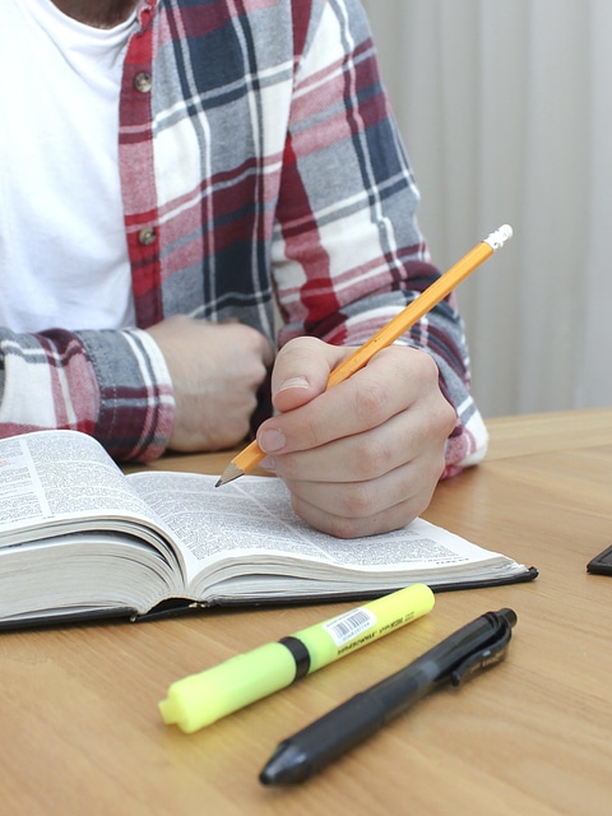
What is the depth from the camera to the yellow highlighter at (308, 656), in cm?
37.0
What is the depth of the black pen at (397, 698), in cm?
34.7
